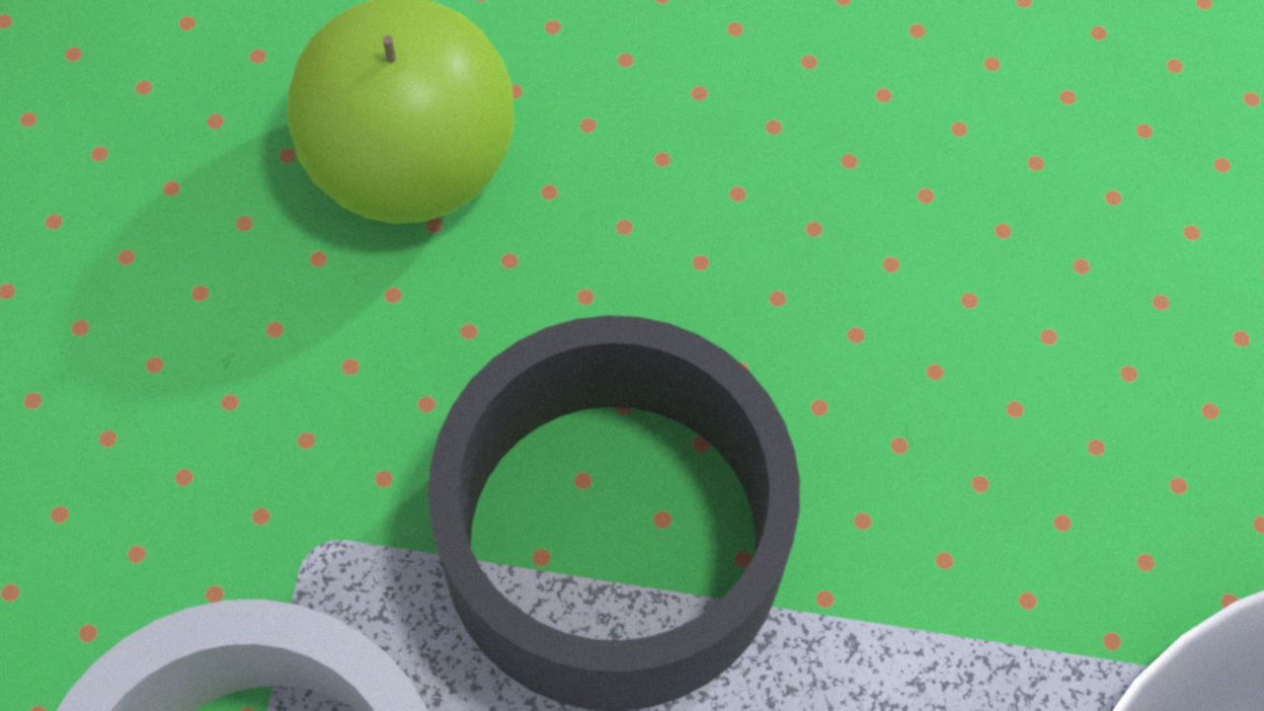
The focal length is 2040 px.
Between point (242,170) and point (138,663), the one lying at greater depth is point (242,170).
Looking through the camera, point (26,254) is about 22.5 inches away.
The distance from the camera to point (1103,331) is 22.3 inches.
